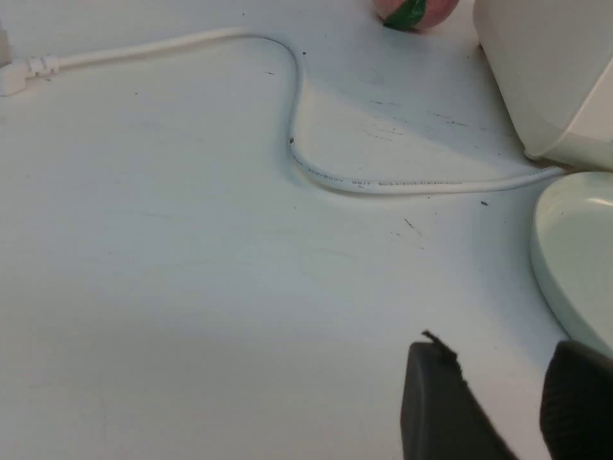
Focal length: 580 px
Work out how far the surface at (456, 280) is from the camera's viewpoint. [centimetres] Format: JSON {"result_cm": 30.2}
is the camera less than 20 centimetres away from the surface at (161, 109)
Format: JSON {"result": false}
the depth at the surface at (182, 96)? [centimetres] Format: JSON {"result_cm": 35.2}
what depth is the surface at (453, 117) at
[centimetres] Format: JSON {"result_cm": 42.3}
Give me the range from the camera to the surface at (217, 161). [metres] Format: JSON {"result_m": 0.317}
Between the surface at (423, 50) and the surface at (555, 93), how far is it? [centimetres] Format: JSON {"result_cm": 14.9}
